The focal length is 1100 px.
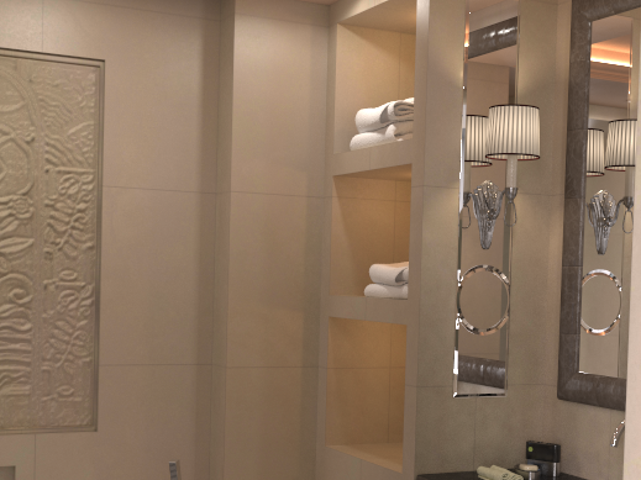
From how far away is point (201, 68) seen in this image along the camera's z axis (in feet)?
13.6

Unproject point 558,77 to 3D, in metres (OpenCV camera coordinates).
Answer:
(0.80, -0.55, 3.68)

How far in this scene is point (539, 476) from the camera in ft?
11.0

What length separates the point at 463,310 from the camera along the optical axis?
3.53 meters

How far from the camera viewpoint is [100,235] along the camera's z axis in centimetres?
399

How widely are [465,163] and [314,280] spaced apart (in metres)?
0.88

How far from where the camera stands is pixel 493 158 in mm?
3519

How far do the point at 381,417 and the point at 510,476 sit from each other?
0.93m

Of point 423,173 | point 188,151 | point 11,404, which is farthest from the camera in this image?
point 188,151

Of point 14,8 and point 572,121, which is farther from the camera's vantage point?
point 14,8

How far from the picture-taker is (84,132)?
3.99 meters

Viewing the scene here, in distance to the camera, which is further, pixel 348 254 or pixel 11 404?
pixel 348 254

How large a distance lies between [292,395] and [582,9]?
1726 mm

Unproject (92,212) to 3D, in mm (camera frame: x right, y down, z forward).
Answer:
(-813, -94, 3987)

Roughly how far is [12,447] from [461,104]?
1930 millimetres

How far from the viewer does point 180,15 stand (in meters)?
4.11

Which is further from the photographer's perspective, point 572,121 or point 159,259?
point 159,259

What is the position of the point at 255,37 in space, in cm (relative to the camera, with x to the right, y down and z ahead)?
(-23, -73, 407)

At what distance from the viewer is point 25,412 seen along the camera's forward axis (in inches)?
153

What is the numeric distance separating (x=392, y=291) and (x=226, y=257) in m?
0.67

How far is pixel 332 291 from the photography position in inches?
161

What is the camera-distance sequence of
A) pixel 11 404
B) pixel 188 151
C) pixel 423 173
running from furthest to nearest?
pixel 188 151 > pixel 11 404 > pixel 423 173

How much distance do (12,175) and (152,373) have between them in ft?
2.79
